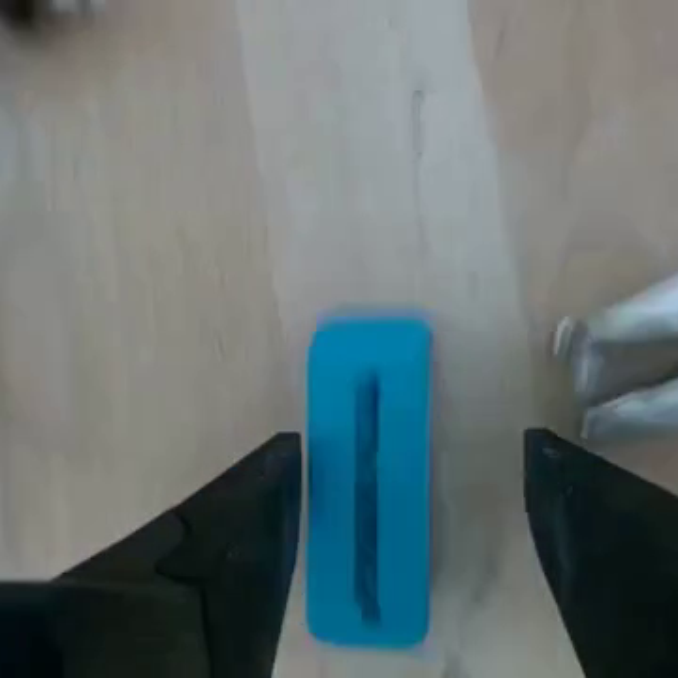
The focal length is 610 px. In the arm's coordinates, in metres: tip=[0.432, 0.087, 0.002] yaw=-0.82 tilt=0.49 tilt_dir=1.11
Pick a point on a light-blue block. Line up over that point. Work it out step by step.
Light-blue block: at (370, 479)
Going straight down, the gripper lands at: (408, 452)
Error right in the picture ≈ -0.008 m
Error up in the picture ≈ -0.005 m
Picture right, in the arm's axes = (cos(yaw), sin(yaw)) = (cos(-0.82), sin(-0.82)) = (0.682, -0.731)
Picture up, in the arm's axes = (-sin(yaw), cos(yaw)) = (0.731, 0.682)
Move = error right × picture right + error up × picture up = -0.008 × (0.682, -0.731) + (-0.005) × (0.731, 0.682) = (-0.009, 0.002) m
New position = tip + move = (0.432, 0.087) + (-0.009, 0.002) = (0.423, 0.089) m
Length of the move = √((-0.009)² + 0.002²) = 0.009 m
Lined up before moving (within 0.02 m)? 0.009 < 0.02, so yes
